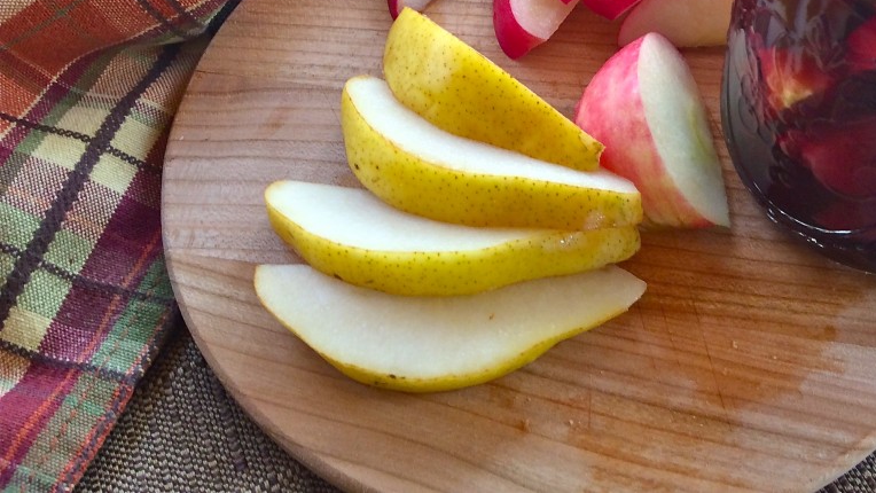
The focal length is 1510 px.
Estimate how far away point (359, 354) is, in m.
0.318
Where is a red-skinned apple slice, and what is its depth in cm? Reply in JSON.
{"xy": [657, 134], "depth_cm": 34.6}
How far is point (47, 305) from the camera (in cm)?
34.0
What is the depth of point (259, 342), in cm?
33.0
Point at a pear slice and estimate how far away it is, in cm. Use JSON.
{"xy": [437, 325], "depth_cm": 32.2}
